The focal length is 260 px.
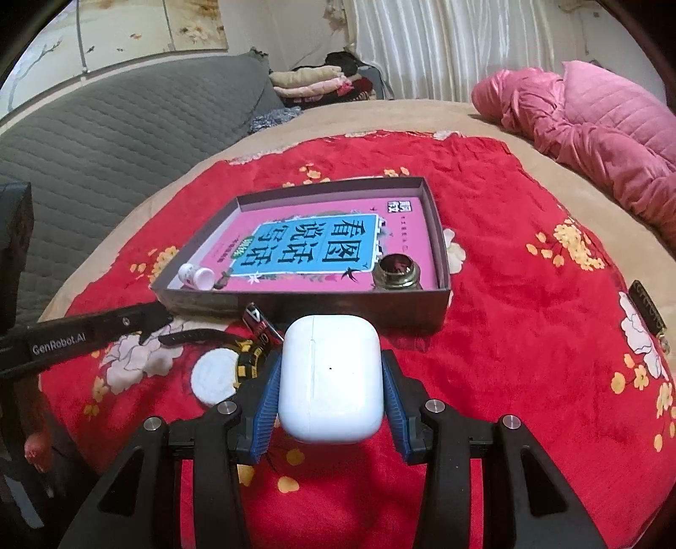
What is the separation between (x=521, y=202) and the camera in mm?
296

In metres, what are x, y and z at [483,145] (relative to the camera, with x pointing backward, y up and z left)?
(-0.454, 0.330, -0.343)

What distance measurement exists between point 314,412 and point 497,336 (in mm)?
153

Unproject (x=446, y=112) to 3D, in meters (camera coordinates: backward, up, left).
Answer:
(-0.868, 0.776, -0.497)

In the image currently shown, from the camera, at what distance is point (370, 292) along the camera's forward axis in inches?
6.96

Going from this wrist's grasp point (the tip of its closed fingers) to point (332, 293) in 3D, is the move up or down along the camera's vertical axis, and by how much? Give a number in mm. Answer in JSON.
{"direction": "up", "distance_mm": 34}

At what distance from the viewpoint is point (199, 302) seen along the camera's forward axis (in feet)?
0.760

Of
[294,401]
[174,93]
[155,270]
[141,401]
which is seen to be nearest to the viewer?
[294,401]

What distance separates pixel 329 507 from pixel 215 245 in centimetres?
34.2

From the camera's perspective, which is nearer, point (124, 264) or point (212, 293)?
point (212, 293)

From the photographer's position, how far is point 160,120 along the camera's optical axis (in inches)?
26.88

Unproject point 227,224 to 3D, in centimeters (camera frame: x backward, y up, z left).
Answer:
(-37.6, 10.2, 16.6)

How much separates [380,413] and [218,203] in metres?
0.489

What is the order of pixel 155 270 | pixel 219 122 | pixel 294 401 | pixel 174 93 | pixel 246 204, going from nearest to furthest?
1. pixel 294 401
2. pixel 155 270
3. pixel 246 204
4. pixel 174 93
5. pixel 219 122

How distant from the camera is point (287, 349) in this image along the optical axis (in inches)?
4.22

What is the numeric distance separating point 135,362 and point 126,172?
2.517 ft

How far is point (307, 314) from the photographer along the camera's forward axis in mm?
206

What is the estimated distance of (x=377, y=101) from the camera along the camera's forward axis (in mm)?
1291

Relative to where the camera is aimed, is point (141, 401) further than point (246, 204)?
No

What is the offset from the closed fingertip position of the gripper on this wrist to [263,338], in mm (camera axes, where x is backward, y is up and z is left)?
(-57, 0, 53)

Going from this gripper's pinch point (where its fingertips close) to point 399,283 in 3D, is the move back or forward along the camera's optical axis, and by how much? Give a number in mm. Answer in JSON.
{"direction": "forward", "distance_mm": 53}

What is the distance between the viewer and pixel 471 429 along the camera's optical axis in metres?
0.068

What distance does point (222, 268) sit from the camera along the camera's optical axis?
295 mm

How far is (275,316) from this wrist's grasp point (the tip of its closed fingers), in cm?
10.1

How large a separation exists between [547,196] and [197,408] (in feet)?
1.778

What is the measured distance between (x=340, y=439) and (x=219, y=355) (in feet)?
0.457

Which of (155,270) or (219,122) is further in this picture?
(219,122)
